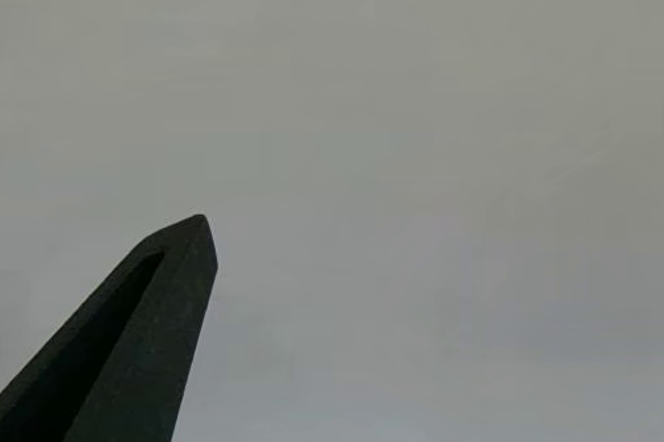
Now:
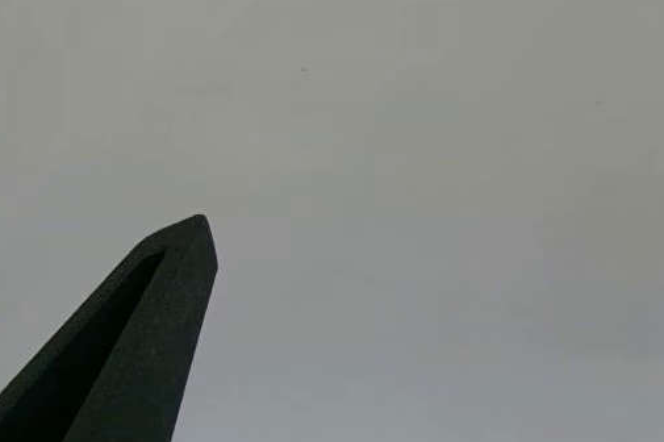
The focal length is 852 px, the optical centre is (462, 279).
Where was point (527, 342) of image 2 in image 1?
[527, 343]
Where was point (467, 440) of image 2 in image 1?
[466, 441]
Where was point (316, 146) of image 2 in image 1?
[315, 145]
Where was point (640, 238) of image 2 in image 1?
[641, 238]
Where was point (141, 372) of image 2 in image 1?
on the gripper
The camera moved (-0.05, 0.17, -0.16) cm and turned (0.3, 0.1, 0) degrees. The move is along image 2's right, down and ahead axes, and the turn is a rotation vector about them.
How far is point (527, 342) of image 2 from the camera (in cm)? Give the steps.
In image 1: (527, 343)
Lens distortion: small
Without the rotation = (527, 343) rotated by (-0.3, -0.1, 0) degrees = (526, 347)
Shift in y = 347 - 342 = 5 px, too small to triangulate
Depth by eye ~ 35.7 cm
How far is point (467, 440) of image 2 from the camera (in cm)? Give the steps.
In image 1: (466, 441)
Lens distortion: small
Without the rotation = (466, 441) rotated by (-0.3, -0.1, 0) degrees = (465, 446)
Shift in y = 446 - 440 = 6 px, too small to triangulate
Depth by eye ~ 32.2 cm
